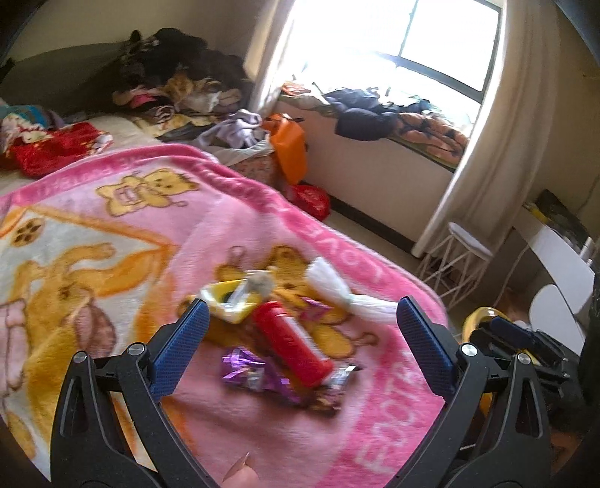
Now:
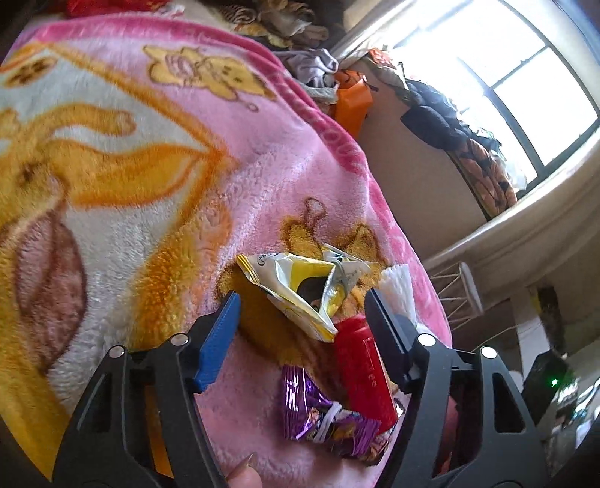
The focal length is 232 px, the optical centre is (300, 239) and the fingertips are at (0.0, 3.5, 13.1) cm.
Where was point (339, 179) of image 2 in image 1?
[256, 223]
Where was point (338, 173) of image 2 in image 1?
[255, 219]
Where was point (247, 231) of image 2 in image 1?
[189, 282]
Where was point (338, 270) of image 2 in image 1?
[247, 282]
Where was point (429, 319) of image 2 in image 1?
[385, 289]
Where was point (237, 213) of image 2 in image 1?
[178, 273]
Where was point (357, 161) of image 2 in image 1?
[269, 203]
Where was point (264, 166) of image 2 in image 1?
[191, 242]
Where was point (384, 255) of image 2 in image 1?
[308, 259]
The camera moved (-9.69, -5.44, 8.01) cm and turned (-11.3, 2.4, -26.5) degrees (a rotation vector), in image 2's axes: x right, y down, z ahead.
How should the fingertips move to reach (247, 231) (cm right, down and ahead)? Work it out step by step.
In image 1: (189, 282)
Lens distortion: too large to triangulate
Depth ~ 14.6 cm
Right of the camera = (x - centre x) * depth / focal length = (247 - 300) * 14.6 / 232 = -3.3 cm
Down from the camera = (y - centre y) * depth / focal length = (231 - 239) * 14.6 / 232 = -0.5 cm
Offset = (right, down, depth) - fingertips = (-3.3, -0.5, 14.6) - (0.0, 3.5, 13.1) = (-3.3, -4.0, 1.5) cm
Would closing now pinch that exact spot? no
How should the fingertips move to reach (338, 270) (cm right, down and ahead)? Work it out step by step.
In image 1: (247, 282)
Lens distortion: small
Without the rotation = (247, 282) rotated by (11.3, -2.4, 26.5) degrees = (234, 207)
Shift in x = 234 - 338 = -104 px
Pixels from centre = 234 - 300 = -66 px
Depth = (focal length * move right - pixels from centre * move ahead) / shift = (232 * (-9.69) - (-66) * 8.01) / (-104) = (-2248.08 - (-528.66)) / (-104) = -1719.42 / (-104) = 16.5 cm
Right of the camera = (x - centre x) * depth / focal length = (338 - 300) * 16.5 / 232 = 2.7 cm
Down from the camera = (y - centre y) * depth / focal length = (270 - 239) * 16.5 / 232 = 2.2 cm
Offset = (right, down, depth) - fingertips = (2.7, 2.2, 16.5) - (0.0, 3.5, 13.1) = (2.7, -1.3, 3.4) cm
Would closing now pinch that exact spot? no
